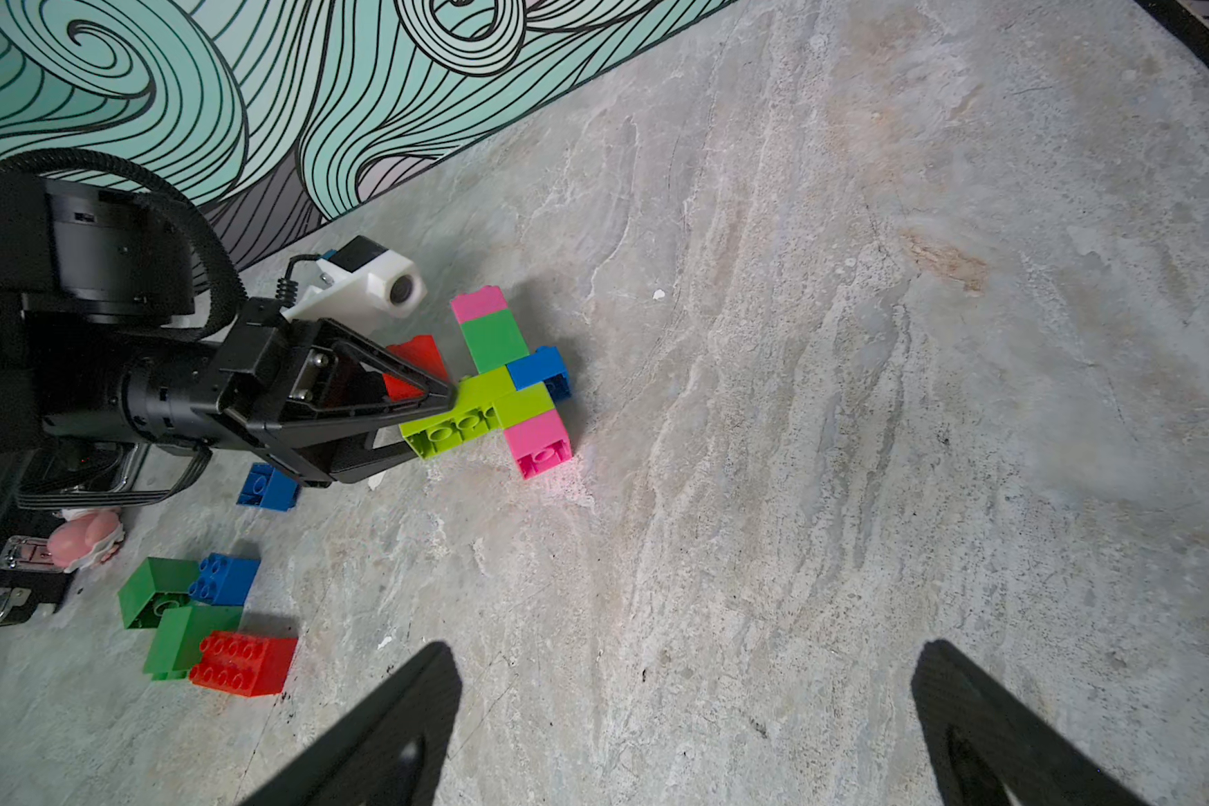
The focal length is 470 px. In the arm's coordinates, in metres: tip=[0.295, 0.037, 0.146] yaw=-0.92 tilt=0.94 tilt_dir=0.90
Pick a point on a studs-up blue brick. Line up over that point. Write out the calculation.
Studs-up blue brick: at (227, 575)
Going straight down, the gripper lands at: (777, 651)
Gap right in the image ≈ -0.393 m
Gap up in the image ≈ 0.039 m
Image right, in the arm's axes = (cos(yaw), sin(yaw)) = (cos(-0.92), sin(-0.92)) = (0.606, -0.796)
Image up, in the arm's axes = (-sin(yaw), cos(yaw)) = (0.796, 0.606)
Move = gap right · image right + gap up · image up = -0.393 · (0.606, -0.796) + 0.039 · (0.796, 0.606) = (-0.207, 0.336) m
Target = tip + move = (0.295, 0.037) + (-0.207, 0.336) = (0.088, 0.373) m
Length of the move = √((-0.207)² + 0.336²) = 0.395 m
Already lined up (within 0.02 m)? 0.395 ≥ 0.02, so no
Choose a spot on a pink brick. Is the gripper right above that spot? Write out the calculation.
Pink brick: at (540, 443)
Going straight down, the gripper lands at: (777, 651)
Gap right in the image ≈ -0.122 m
Gap up in the image ≈ 0.098 m
Image right, in the arm's axes = (cos(yaw), sin(yaw)) = (cos(-0.92), sin(-0.92)) = (0.606, -0.796)
Image up, in the arm's axes = (-sin(yaw), cos(yaw)) = (0.796, 0.606)
Move = gap right · image right + gap up · image up = -0.122 · (0.606, -0.796) + 0.098 · (0.796, 0.606) = (0.004, 0.157) m
Target = tip + move = (0.295, 0.037) + (0.004, 0.157) = (0.299, 0.194) m
Length of the move = √(0.004² + 0.157²) = 0.157 m
Lined up (within 0.02 m)? 0.157 ≥ 0.02, so no
